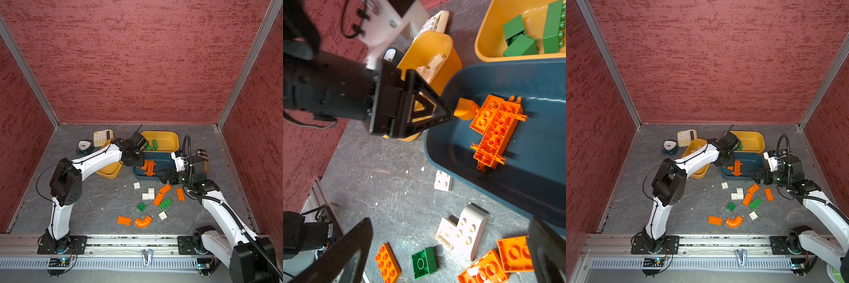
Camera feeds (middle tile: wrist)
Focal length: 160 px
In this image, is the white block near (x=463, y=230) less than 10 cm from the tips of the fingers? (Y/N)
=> N
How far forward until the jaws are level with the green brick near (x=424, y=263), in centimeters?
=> About 7.7 cm
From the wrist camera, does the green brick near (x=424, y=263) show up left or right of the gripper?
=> Left
